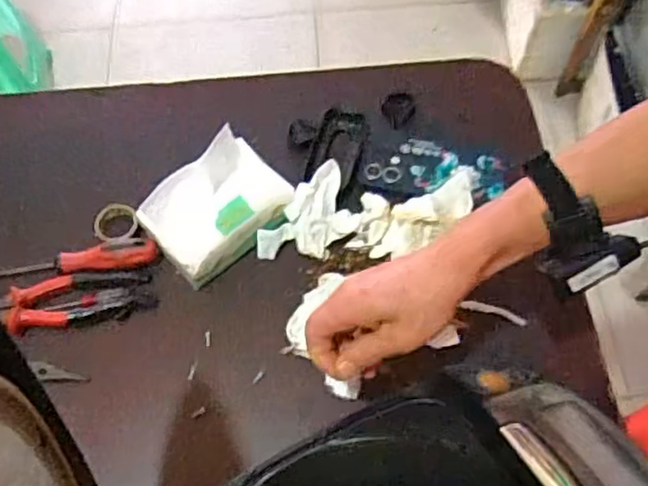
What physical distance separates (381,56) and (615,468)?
5.678ft

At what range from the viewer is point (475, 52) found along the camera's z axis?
204.0 centimetres

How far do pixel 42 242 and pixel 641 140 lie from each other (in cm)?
78.4

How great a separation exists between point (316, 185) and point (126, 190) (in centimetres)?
35.6

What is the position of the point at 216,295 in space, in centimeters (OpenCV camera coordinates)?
(-11.3, 5.5, 68.7)

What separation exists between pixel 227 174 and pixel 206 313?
14.5 centimetres

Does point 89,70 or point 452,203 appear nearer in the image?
point 452,203

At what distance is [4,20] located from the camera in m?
1.639

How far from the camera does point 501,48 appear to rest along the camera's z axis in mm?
2045

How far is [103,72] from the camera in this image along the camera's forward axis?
1.955 meters

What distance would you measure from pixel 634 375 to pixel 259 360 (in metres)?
1.028

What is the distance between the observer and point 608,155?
442 millimetres

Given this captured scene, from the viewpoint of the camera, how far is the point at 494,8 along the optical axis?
196.1 centimetres

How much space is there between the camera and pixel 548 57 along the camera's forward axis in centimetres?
168.7

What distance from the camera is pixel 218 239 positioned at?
644 millimetres

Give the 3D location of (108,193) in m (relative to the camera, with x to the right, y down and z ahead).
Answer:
(-0.300, -0.069, 0.909)

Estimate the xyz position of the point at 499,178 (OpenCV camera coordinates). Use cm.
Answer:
(19.5, -7.1, 72.1)

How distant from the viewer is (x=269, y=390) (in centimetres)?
63.2

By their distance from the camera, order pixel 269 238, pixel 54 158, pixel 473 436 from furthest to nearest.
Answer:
pixel 54 158
pixel 269 238
pixel 473 436

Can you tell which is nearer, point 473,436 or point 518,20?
point 473,436

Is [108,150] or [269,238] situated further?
[108,150]

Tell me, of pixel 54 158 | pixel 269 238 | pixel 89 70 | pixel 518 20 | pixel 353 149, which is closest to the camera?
pixel 269 238

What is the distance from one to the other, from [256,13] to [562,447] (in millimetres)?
1651
